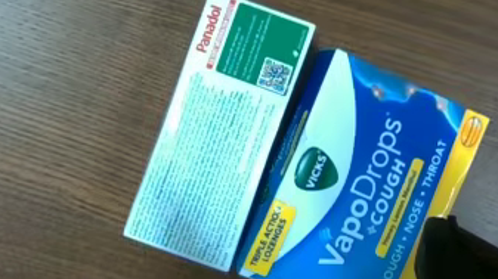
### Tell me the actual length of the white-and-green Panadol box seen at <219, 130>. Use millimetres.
118mm

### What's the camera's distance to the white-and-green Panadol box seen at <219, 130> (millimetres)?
216mm

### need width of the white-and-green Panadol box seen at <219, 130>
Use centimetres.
5.0cm

